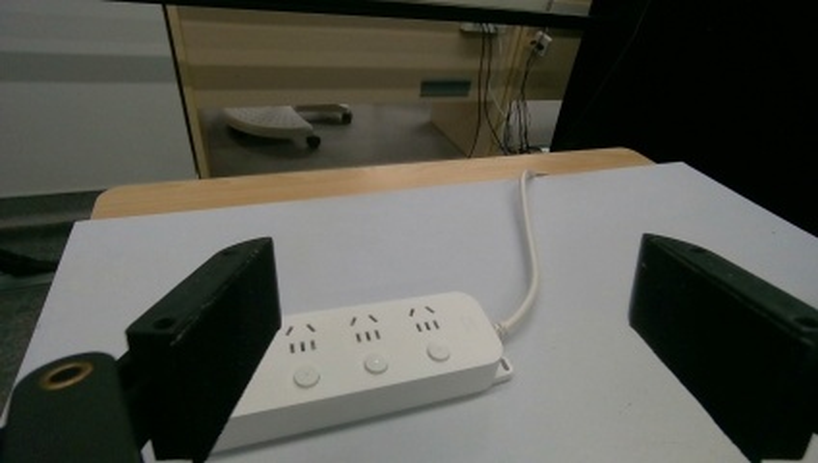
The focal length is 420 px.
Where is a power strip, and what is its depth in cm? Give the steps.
Pixel: (367, 361)
Edge pixels: (340, 310), (365, 417)
Size in pixels = √((365 - 340)² + (417 - 310)²) = 110 px
Real size ≈ 7.0 cm
Depth = focal length × real size / size in pixels = 420 × 7.0 / 110 = 26.7 cm
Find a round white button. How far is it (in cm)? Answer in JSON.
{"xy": [307, 375], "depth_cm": 24.5}
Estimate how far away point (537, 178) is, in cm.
55.1
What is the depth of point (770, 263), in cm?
46.1
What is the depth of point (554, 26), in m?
1.389
